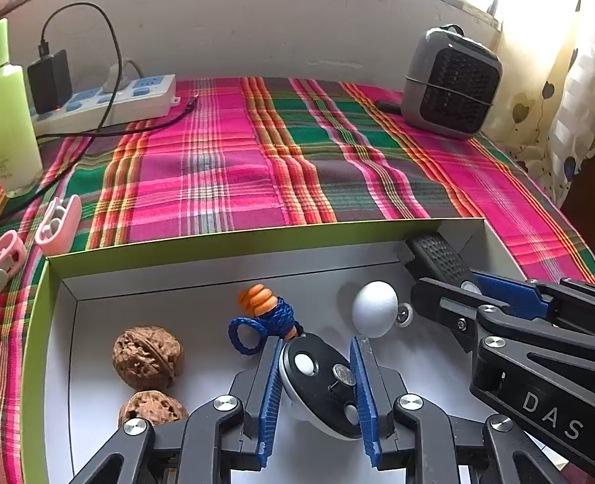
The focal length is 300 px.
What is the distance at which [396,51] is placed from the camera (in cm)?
45.4

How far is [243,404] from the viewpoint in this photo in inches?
2.90

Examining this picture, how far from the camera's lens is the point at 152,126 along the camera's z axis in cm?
24.7

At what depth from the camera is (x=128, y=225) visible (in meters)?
0.166

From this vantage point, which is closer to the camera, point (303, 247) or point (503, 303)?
point (503, 303)

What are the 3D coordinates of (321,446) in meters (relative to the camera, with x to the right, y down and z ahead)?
(0.008, 0.082, 0.101)

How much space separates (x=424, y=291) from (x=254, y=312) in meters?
0.079

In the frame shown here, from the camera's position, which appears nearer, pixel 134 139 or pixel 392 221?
pixel 392 221

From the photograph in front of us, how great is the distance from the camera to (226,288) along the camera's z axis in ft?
0.476

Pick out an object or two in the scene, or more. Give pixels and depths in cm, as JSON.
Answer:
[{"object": "round black-and-white disc", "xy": [322, 382], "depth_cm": 9.6}]

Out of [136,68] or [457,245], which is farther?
[136,68]

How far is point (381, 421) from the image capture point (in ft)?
0.216

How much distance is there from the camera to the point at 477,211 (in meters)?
0.226

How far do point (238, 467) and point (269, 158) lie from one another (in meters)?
0.208

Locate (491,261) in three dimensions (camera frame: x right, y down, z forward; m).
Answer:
(0.119, 0.010, 0.158)

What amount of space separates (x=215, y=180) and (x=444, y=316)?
0.168 metres

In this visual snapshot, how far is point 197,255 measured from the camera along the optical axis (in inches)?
5.05

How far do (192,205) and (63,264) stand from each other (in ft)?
0.298
